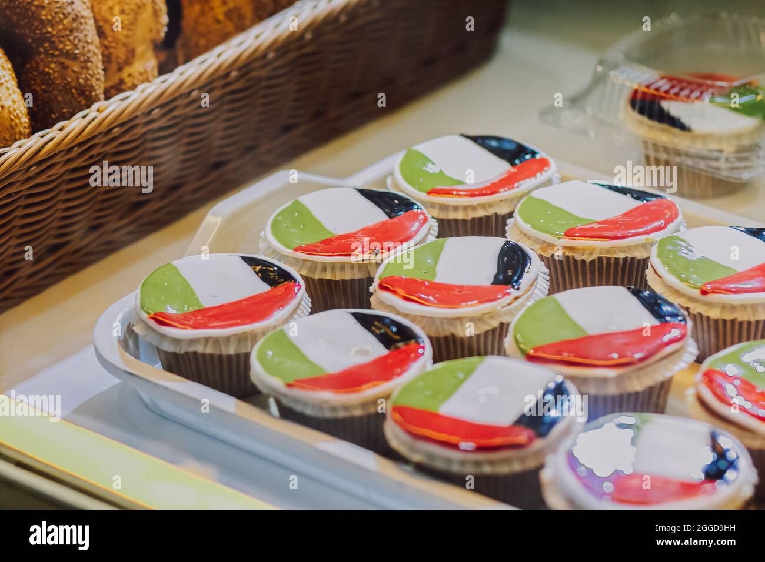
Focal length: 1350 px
depth at the cupcake at (648, 465):
18.2 inches
spatial distance the chocolate cupcake base at (345, 427) to the white icing stripe at (496, 392):
2.4 inches
the chocolate cupcake base at (345, 427) or the fluted cupcake wrapper at (594, 272) in front:
the chocolate cupcake base
the paper cupcake liner at (334, 265) camera distance:
23.2 inches
the white icing stripe at (496, 392) depth (from camera):
19.2 inches
the red icing stripe at (611, 346) distance from the fluted cupcake wrapper at (594, 272):
3.5 inches
